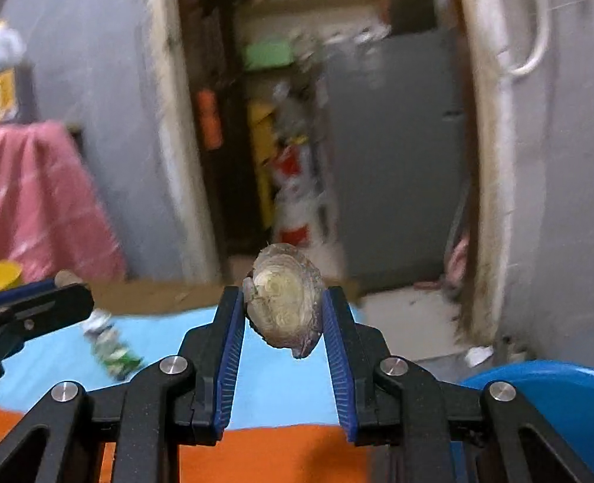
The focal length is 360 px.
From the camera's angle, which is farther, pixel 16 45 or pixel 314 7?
pixel 314 7

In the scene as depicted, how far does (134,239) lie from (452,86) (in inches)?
40.03

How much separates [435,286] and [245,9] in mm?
1681

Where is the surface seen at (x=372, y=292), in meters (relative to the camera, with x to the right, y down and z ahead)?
(0.270, 0.185, 1.273)

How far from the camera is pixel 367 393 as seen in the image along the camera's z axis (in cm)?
7.2

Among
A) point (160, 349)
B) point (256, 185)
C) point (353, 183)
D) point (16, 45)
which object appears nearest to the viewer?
point (160, 349)

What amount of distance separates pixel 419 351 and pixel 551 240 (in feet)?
1.552

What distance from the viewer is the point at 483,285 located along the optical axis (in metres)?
0.852

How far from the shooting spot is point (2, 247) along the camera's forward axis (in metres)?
0.444

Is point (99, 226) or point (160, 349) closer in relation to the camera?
point (160, 349)

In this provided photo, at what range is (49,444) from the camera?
49mm

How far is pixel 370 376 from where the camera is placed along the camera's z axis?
0.249ft

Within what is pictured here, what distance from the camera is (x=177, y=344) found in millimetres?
305

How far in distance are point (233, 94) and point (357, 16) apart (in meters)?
0.910

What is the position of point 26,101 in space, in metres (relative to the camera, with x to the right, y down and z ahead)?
(-0.521, -0.256, 0.514)

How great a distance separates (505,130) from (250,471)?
790mm

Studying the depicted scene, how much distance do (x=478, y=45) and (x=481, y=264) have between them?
1.743 ft

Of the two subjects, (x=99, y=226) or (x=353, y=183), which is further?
(x=353, y=183)

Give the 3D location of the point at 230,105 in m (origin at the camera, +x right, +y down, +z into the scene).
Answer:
(-0.284, -0.579, 1.455)

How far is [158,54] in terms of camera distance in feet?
2.121

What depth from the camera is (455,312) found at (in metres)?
1.083

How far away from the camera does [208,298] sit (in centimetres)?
36.3

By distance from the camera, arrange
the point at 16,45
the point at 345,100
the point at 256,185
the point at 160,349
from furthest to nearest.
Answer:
the point at 256,185, the point at 345,100, the point at 16,45, the point at 160,349
